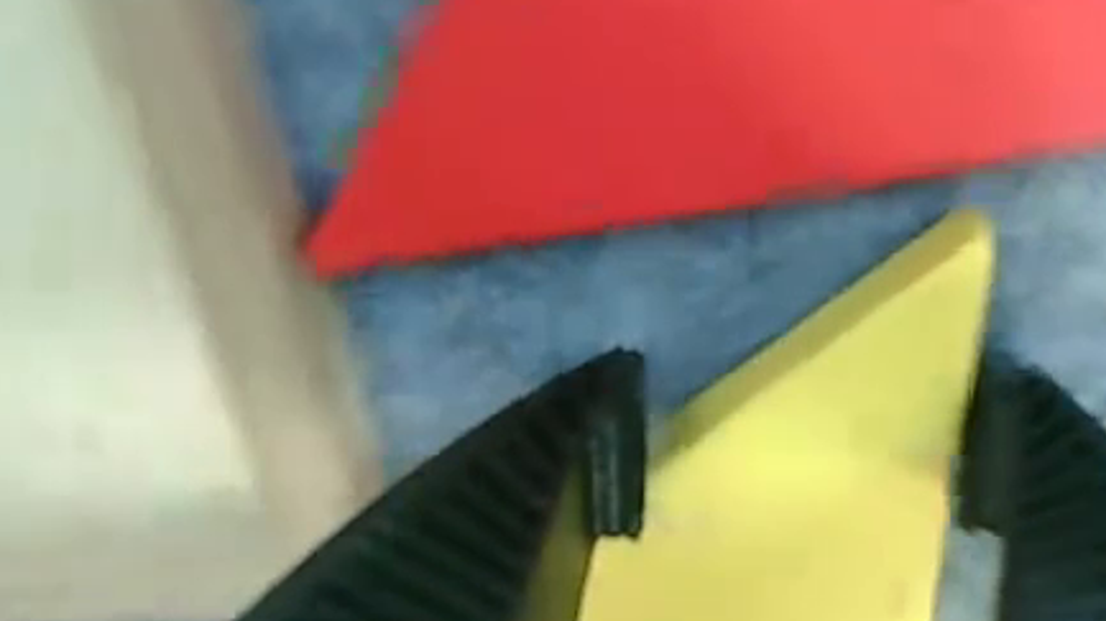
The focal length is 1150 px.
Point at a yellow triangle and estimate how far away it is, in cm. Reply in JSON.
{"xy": [800, 555], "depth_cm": 12.3}
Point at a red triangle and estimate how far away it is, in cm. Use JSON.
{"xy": [787, 44], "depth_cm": 9.9}
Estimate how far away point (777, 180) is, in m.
0.10
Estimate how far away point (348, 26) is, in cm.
11.0
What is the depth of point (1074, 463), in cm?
10.2
